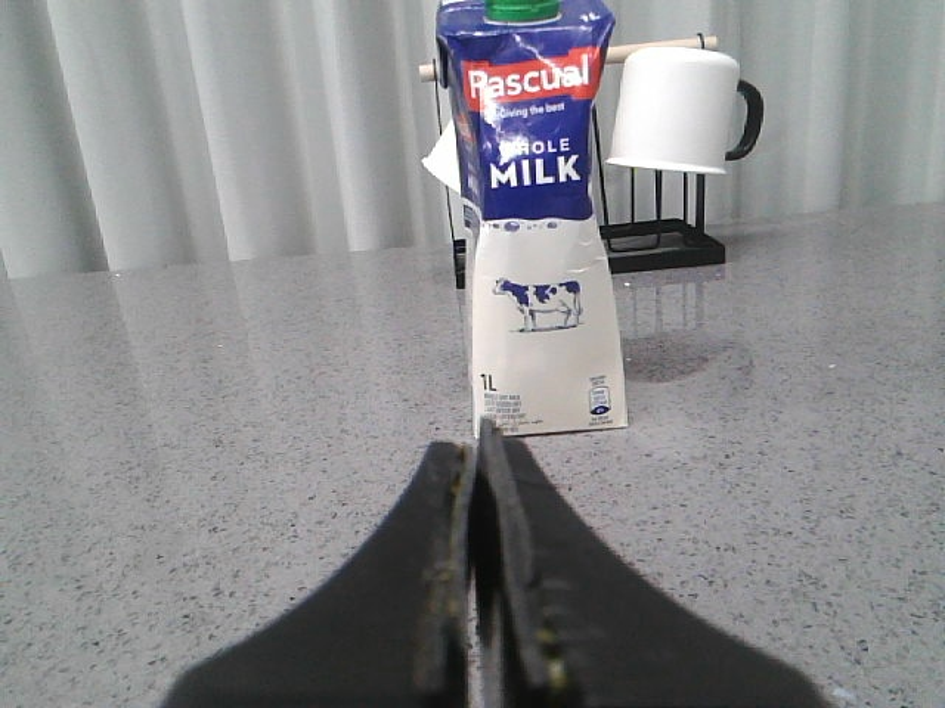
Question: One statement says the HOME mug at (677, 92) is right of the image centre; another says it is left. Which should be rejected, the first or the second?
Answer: The second.

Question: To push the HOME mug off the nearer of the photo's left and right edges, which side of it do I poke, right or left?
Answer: Left.

